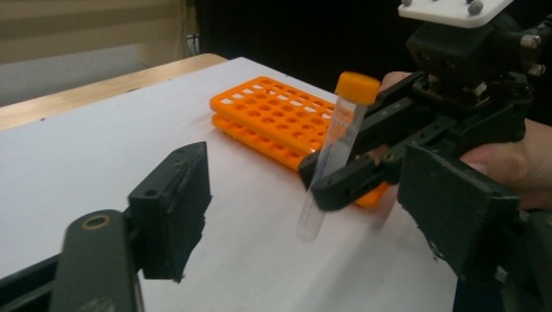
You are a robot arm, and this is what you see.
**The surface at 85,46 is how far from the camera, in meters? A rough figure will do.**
Approx. 1.39 m

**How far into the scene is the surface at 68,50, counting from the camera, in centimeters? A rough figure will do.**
Approx. 135 cm

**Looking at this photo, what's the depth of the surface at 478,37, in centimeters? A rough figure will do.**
Approx. 14 cm

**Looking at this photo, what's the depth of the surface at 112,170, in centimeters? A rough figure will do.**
Approx. 31 cm

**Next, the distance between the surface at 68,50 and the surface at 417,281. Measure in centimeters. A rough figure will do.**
Approx. 169 cm

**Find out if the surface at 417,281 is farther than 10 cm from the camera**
Yes

